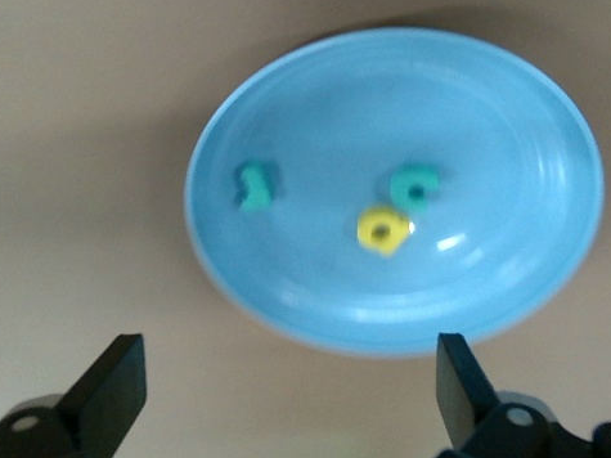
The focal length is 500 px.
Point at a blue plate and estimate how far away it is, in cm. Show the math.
Location: (395, 185)
Edge pixels: (185, 192), (602, 192)
Size in pixels = 602 - 185 = 417 px
True size: about 19.3 cm
Depth = focal length * true size / size in pixels = 500 * 19.3 / 417 = 23.1 cm
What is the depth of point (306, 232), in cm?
26.7
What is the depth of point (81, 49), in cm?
22.5
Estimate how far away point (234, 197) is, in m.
0.249
